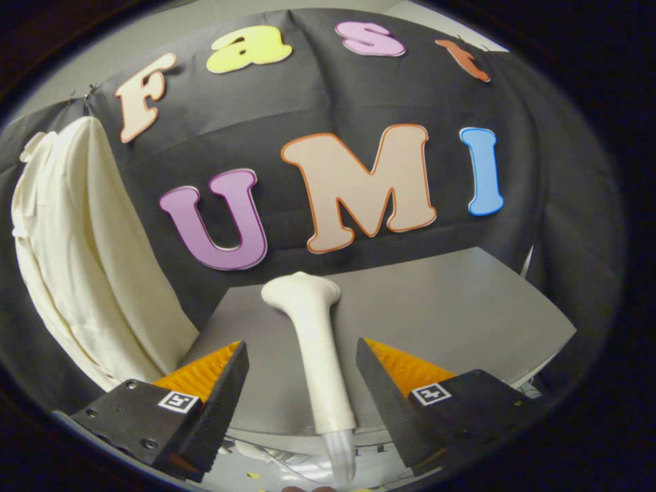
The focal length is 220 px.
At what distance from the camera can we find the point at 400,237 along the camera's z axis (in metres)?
0.583

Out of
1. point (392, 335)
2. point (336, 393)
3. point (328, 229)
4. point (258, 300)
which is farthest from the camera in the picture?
point (328, 229)

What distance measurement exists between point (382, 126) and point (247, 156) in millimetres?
343

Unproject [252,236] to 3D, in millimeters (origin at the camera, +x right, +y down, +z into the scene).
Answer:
(-197, -31, 555)

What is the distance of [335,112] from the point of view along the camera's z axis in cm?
44.0

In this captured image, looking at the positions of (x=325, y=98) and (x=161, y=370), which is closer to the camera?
(x=161, y=370)

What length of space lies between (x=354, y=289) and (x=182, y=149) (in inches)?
22.23

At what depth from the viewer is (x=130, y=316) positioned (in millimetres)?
154

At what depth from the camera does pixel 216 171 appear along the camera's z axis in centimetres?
46.2

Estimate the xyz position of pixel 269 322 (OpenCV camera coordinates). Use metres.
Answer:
(-0.091, 0.140, 0.325)

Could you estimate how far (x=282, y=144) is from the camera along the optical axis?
17.92 inches

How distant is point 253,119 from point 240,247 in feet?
1.288

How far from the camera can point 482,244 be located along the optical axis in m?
0.619

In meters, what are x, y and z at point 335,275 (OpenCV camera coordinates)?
(0.016, 0.072, 0.462)

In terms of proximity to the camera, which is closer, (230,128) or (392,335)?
(392,335)

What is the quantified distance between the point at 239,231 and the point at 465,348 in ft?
1.873

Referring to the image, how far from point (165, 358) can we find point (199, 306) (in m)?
0.534

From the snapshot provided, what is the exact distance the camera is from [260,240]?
0.562m

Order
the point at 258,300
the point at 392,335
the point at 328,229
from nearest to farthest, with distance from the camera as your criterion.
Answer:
the point at 392,335 < the point at 258,300 < the point at 328,229

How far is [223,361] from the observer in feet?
0.333

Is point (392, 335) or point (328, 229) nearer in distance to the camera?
point (392, 335)

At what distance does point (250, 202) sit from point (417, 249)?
18.91 inches

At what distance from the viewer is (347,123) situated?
1.484 feet
